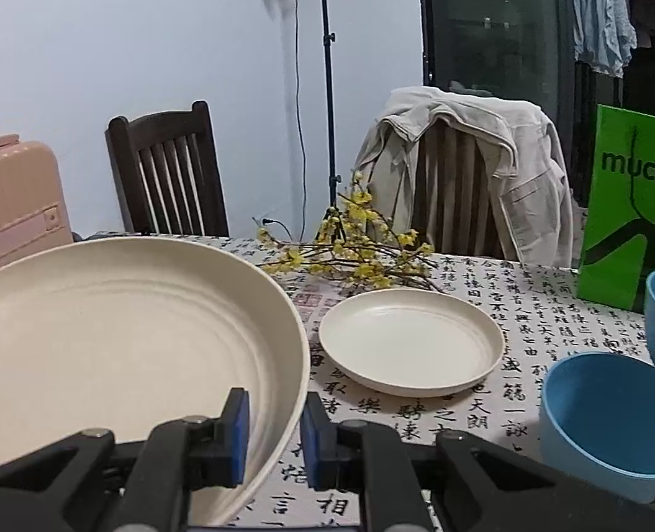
### which is deeper point (257, 352) or point (284, 197)
A: point (284, 197) B: point (257, 352)
A

### Depth to point (146, 286), please.
A: 20.3 centimetres B: 9.4 centimetres
A

### Along the viewing direction, how far away is point (349, 390)?
A: 43.7 centimetres B: 74.0 centimetres
A

### Which has more distance from the camera: point (440, 60) or point (358, 452)?
A: point (440, 60) B: point (358, 452)
A

### Estimate depth: point (449, 252).
A: 265.2 centimetres B: 72.0 centimetres C: 138.2 centimetres D: 37.5 centimetres
C

